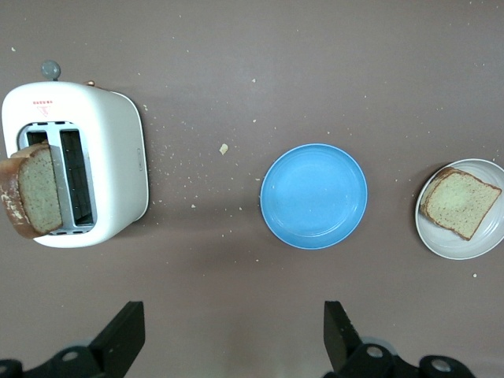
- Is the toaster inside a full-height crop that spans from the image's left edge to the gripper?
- Yes
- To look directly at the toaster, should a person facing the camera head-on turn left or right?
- Right
